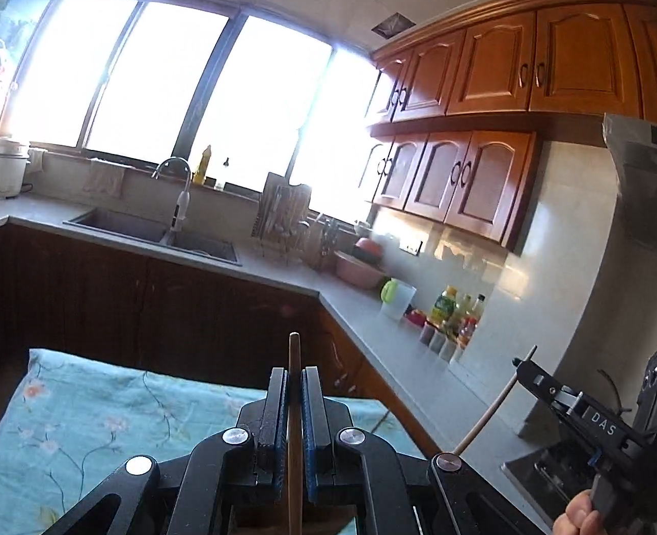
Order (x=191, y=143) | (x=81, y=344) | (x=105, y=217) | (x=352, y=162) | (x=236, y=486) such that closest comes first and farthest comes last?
(x=236, y=486)
(x=81, y=344)
(x=105, y=217)
(x=191, y=143)
(x=352, y=162)

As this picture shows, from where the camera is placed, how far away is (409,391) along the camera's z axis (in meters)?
0.744

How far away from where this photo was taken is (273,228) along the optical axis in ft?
5.142

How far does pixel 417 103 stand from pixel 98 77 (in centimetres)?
179.9

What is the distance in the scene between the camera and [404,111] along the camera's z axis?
53.89 inches

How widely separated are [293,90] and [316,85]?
6.06 inches

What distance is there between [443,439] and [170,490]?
2.239 feet

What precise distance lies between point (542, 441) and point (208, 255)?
1.403 m

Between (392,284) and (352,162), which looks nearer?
(392,284)

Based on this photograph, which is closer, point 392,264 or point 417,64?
point 417,64

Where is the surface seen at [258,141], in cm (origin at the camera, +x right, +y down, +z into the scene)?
(-40.1, -76.5, 176.0)

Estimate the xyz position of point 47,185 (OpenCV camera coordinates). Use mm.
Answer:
(-1498, -501, 1158)

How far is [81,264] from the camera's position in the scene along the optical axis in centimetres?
94.1

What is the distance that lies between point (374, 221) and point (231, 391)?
176.8cm

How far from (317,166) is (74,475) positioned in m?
1.945

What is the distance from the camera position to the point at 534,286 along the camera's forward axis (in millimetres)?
803

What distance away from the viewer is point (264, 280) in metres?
1.252

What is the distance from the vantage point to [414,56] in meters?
1.359

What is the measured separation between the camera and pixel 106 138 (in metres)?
1.405

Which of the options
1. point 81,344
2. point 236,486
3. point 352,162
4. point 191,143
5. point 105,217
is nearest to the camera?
point 236,486

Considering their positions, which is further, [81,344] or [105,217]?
[105,217]

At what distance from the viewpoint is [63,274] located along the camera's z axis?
91.3cm

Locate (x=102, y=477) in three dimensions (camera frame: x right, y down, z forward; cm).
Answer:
(-28.3, 26.5, 25.6)
